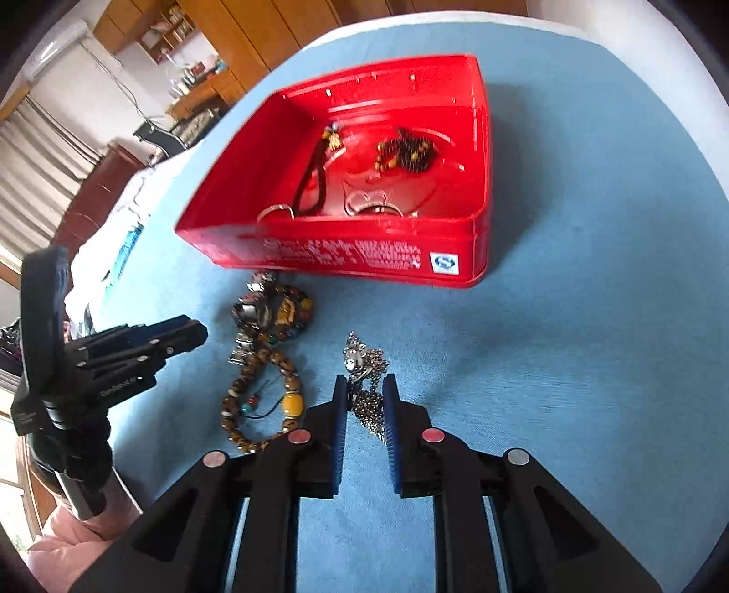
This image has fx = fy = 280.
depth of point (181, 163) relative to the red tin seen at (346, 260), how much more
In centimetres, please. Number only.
120.9
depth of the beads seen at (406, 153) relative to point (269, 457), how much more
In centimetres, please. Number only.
15.6
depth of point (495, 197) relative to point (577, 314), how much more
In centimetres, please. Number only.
4.8
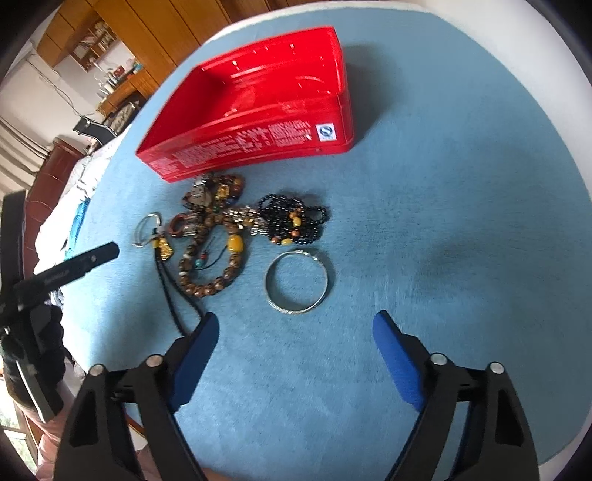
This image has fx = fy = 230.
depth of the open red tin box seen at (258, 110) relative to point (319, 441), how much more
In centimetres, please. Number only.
3.4
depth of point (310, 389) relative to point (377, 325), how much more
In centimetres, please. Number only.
3.3
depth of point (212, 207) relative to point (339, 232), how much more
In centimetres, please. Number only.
3.7
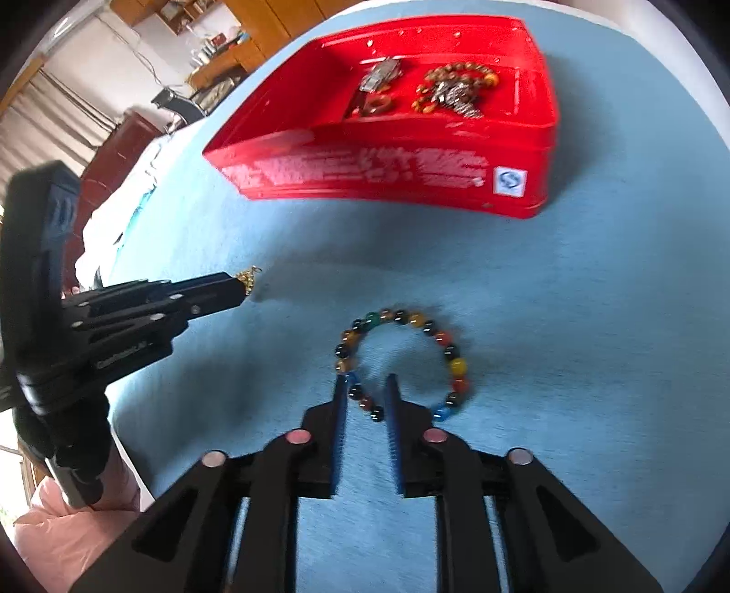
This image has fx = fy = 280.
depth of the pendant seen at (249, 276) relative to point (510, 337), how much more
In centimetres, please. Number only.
5.0
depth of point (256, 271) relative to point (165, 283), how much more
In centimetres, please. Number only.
5.2
